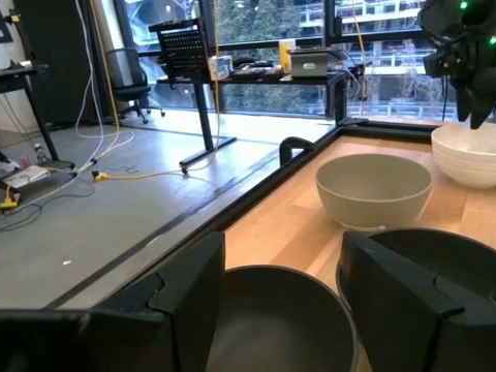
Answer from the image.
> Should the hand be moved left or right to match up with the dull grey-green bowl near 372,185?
right
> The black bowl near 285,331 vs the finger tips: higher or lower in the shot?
lower
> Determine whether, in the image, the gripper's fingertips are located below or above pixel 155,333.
above
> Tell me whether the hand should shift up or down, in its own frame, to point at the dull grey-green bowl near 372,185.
down
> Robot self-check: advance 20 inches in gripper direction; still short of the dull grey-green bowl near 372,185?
nope
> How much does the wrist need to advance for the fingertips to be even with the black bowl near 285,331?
approx. 5.4 inches
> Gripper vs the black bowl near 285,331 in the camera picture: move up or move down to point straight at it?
down
